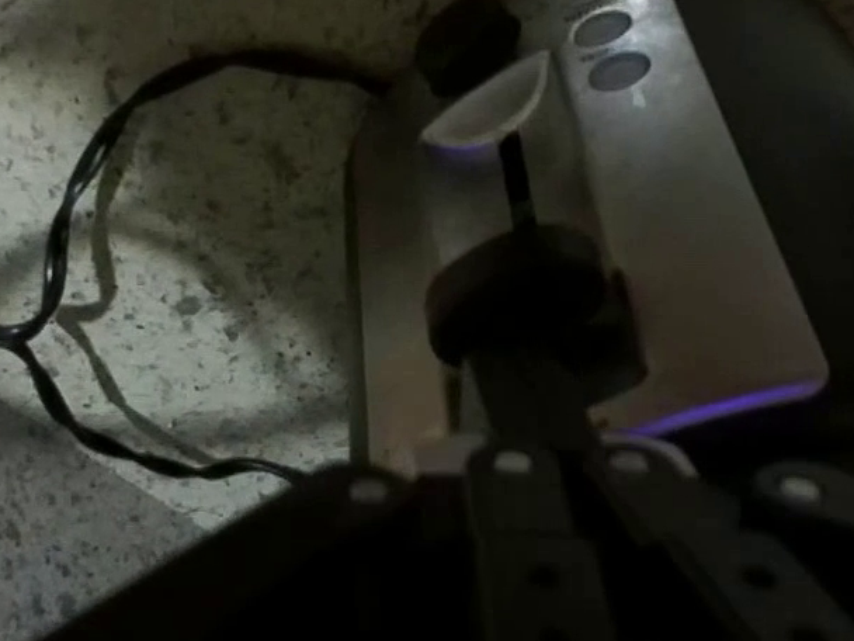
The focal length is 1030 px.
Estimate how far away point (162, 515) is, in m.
0.466
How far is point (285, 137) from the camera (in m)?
0.340
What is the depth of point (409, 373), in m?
0.225
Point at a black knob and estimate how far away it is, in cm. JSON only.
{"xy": [465, 48], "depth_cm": 26.7}
